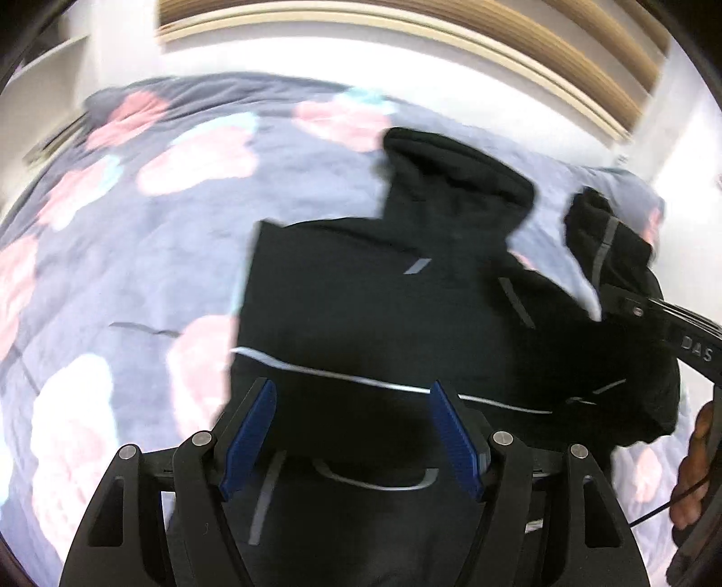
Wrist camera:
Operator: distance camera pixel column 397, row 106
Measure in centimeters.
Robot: About 52.2 centimeters
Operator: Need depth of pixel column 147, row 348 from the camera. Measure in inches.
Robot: About 8.9 inches
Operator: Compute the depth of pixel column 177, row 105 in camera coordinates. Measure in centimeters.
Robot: About 44.9 centimeters
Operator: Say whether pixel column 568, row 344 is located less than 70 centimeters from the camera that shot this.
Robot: Yes
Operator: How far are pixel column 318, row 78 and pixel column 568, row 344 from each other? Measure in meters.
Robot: About 0.767 meters
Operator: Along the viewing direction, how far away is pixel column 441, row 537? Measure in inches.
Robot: About 6.9 inches
